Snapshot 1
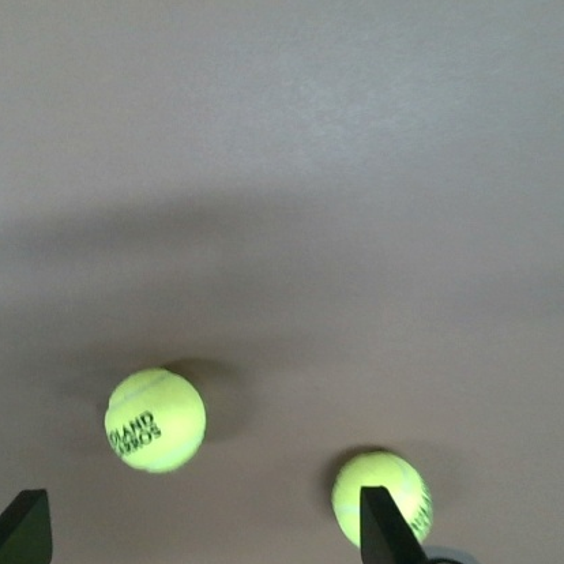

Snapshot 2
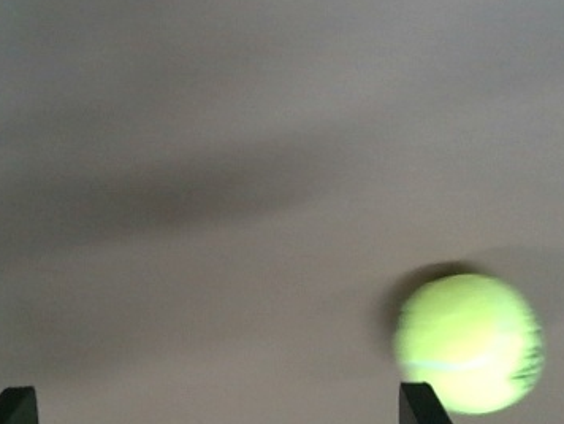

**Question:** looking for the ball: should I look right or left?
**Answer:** right

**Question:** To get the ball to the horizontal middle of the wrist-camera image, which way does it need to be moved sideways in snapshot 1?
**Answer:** right

